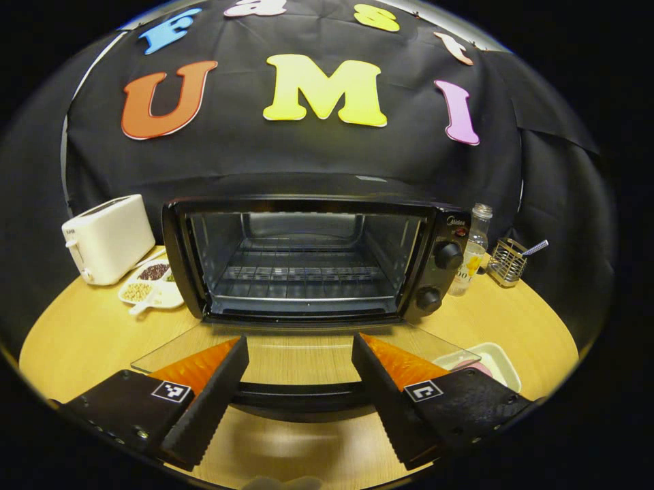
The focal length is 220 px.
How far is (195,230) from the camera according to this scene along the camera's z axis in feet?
0.622

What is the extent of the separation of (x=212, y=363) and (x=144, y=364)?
0.185 m

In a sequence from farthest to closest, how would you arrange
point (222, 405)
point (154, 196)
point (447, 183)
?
1. point (447, 183)
2. point (154, 196)
3. point (222, 405)

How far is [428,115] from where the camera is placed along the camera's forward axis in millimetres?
471

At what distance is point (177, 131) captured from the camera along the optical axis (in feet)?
1.202

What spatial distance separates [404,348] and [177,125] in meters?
0.675

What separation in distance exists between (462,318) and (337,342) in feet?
0.670

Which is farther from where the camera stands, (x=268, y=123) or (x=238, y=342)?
(x=268, y=123)

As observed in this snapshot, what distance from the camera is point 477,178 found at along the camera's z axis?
572mm

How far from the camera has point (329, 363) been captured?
0.212 metres

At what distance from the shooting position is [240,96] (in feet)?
1.238

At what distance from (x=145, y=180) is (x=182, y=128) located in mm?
179

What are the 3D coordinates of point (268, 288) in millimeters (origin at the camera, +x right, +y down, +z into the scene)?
(-76, 66, 274)

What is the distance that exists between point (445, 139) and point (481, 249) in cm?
43.3

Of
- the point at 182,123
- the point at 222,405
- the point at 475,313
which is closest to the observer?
the point at 222,405

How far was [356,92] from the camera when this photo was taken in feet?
1.406

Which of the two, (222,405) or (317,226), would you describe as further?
(317,226)

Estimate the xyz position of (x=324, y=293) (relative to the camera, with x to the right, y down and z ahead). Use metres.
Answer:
(-0.002, 0.072, 0.276)

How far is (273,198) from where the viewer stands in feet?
0.558

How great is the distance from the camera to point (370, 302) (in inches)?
10.28

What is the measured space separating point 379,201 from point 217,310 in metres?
0.227

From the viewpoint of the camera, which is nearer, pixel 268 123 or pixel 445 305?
pixel 445 305

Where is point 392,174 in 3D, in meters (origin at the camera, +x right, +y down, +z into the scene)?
(0.175, -0.208, 0.525)
